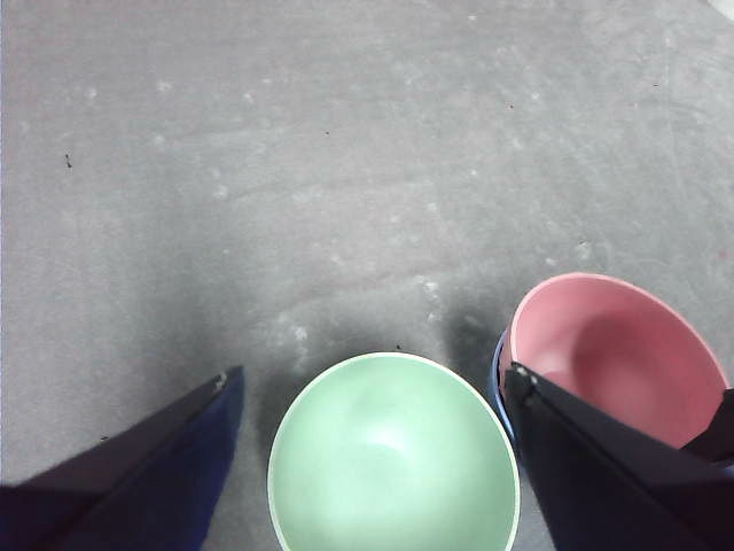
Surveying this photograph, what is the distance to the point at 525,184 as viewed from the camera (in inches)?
22.11

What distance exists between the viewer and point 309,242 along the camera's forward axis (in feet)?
1.549

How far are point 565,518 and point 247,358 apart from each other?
33.3 cm

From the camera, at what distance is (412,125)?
578 millimetres

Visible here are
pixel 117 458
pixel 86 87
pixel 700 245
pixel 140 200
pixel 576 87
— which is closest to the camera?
pixel 117 458

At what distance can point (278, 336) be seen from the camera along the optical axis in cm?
41.9

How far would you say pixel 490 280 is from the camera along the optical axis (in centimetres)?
48.7

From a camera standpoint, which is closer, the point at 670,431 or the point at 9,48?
the point at 670,431

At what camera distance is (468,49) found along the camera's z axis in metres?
0.669

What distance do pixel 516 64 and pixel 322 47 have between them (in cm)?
24.8

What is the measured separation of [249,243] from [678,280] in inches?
16.65

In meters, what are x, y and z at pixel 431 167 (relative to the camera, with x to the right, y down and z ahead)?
(0.059, -0.116, 0.550)

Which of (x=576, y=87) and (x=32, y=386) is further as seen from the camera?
(x=576, y=87)

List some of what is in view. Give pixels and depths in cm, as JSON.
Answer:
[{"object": "green bowl", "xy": [390, 459], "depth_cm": 38.2}, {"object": "red bowl", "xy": [619, 343], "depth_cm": 39.6}]

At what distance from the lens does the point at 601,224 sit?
1.804 ft

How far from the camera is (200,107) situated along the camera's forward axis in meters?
0.534

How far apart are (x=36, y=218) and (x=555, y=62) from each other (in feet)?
2.042

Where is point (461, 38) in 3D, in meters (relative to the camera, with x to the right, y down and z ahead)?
(0.111, -0.309, 0.679)
